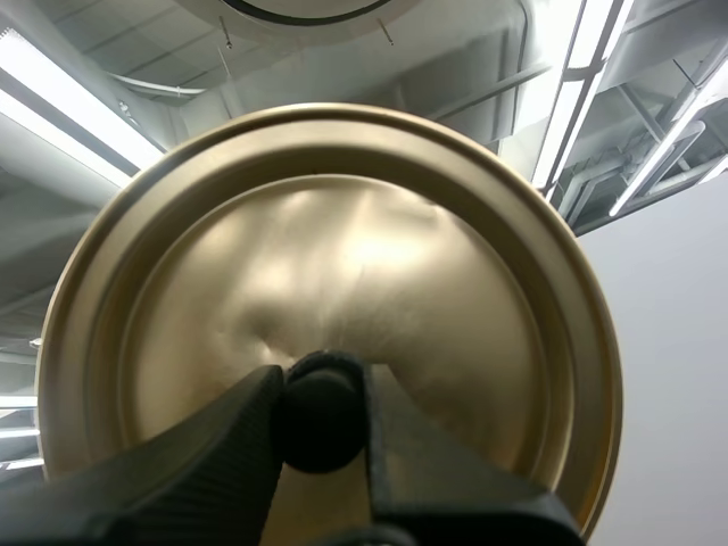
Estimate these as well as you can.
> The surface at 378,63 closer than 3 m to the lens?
yes
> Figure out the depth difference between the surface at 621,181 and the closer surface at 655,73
1.17 m
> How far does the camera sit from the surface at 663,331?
0.44 m
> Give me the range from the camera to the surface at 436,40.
2.07 m
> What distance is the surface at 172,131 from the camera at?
2.37 m
